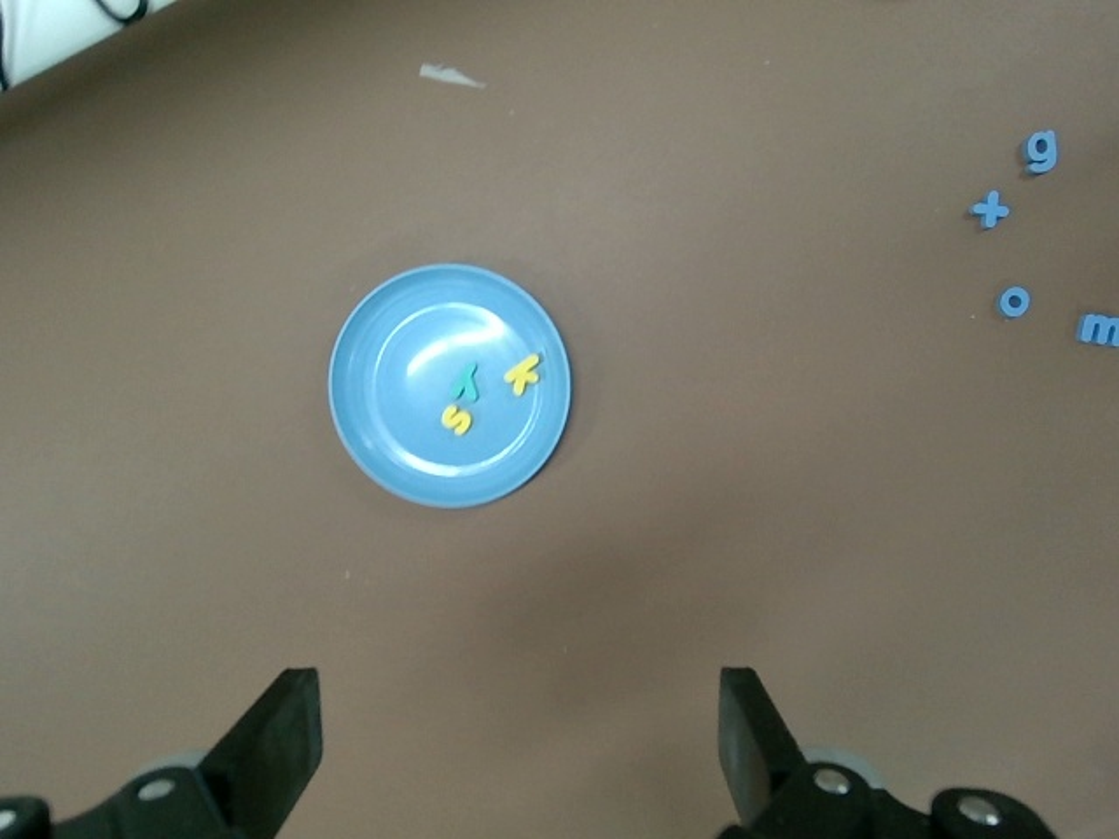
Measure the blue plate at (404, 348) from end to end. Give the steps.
Physical size: about 20.0 cm
Edges: (327, 386), (572, 386)
Size in pixels = 572 - 327 = 245 px
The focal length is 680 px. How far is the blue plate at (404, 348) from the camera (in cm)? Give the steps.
Depth = focal length * physical size / size in pixels = 680 * 20.0 / 245 = 55.5 cm
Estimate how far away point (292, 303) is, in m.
0.570
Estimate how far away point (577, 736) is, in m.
0.606
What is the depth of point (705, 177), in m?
0.565
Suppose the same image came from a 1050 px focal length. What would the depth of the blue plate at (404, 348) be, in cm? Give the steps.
Depth = focal length * physical size / size in pixels = 1050 * 20.0 / 245 = 85.7 cm
